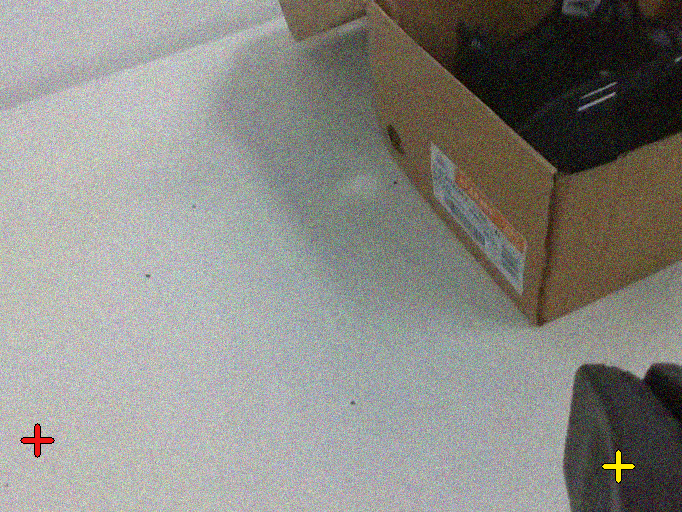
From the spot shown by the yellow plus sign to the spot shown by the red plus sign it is 0.427 m.
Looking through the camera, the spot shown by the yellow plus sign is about 0.084 m away.
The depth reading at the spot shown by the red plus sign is 0.445 m.
